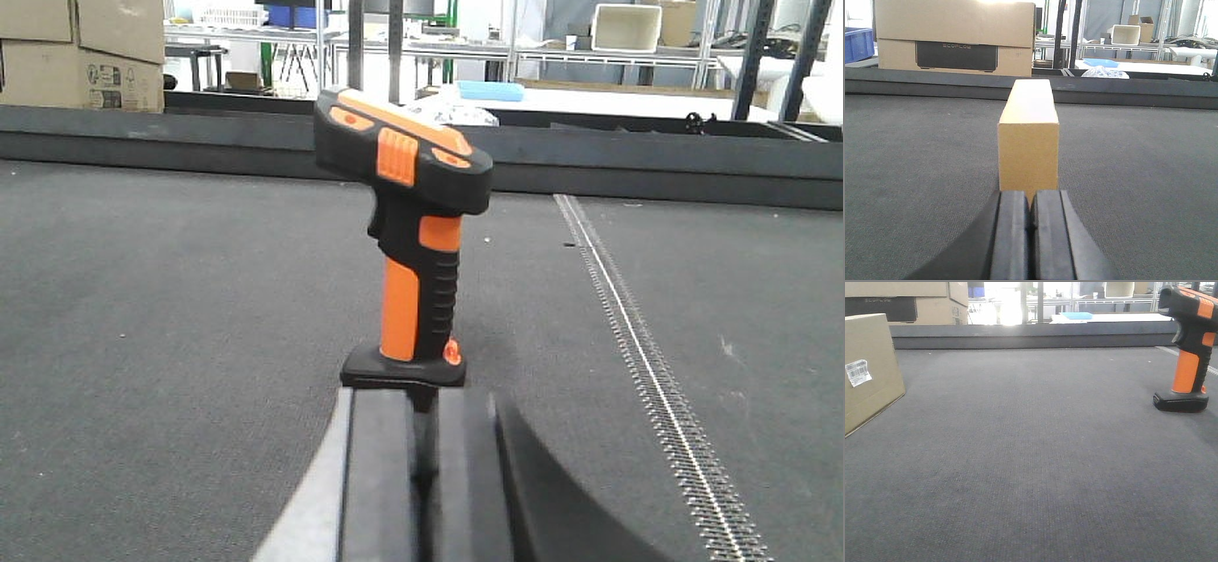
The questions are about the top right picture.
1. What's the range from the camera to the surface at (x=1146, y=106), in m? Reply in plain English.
Looking through the camera, the surface at (x=1146, y=106) is about 0.943 m away.
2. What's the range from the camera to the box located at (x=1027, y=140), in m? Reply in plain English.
Looking through the camera, the box located at (x=1027, y=140) is about 0.251 m away.
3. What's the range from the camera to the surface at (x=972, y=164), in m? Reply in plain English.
Looking through the camera, the surface at (x=972, y=164) is about 0.493 m away.
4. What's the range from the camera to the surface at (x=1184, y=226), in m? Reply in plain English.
Looking through the camera, the surface at (x=1184, y=226) is about 0.369 m away.
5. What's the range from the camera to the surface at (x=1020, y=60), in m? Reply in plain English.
Looking through the camera, the surface at (x=1020, y=60) is about 0.916 m away.
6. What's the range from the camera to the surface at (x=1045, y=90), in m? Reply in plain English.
Looking through the camera, the surface at (x=1045, y=90) is about 0.384 m away.
